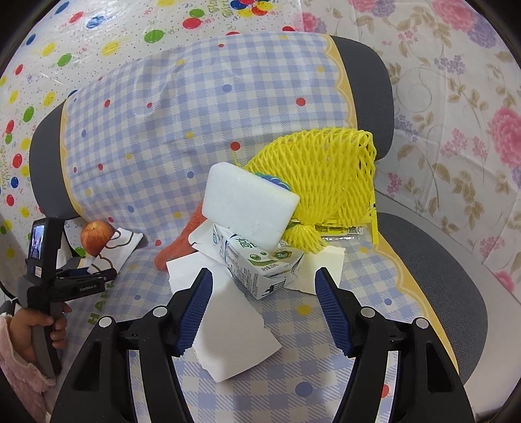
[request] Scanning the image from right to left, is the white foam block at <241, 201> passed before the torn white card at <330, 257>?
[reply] No
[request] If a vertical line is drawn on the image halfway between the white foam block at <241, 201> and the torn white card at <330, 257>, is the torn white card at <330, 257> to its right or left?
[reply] Right
